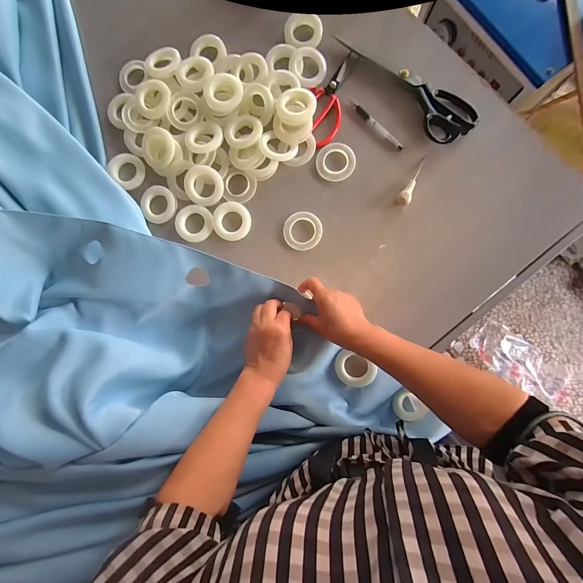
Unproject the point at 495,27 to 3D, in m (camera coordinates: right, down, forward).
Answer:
(0.486, -0.628, 0.703)

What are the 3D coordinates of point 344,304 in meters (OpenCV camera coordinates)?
(0.082, 0.021, 0.453)

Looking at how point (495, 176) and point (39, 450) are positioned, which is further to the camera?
point (495, 176)

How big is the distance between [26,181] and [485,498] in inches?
29.21

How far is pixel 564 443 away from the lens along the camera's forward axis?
257mm

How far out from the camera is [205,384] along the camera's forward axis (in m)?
0.54

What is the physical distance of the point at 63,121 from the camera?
22.84 inches

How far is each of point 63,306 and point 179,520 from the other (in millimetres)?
369

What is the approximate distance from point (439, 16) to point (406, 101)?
0.49 meters

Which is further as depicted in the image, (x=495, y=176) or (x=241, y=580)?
(x=495, y=176)

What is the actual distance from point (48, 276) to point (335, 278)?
1.598ft

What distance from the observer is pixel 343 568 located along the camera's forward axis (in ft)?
0.62

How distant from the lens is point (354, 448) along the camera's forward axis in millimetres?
418

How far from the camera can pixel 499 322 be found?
1280 millimetres

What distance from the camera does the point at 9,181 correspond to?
494 mm

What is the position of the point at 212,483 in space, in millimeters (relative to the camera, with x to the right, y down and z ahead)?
(-96, 233, 350)

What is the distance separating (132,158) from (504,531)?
721 mm

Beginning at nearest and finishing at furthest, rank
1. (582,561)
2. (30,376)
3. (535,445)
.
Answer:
1. (582,561)
2. (535,445)
3. (30,376)

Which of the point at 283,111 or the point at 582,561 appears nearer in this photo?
the point at 582,561

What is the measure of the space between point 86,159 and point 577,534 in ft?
2.52

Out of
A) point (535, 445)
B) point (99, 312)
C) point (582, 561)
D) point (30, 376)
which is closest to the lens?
point (582, 561)

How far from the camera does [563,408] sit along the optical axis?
1.25m

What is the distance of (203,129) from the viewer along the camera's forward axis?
1.813 ft
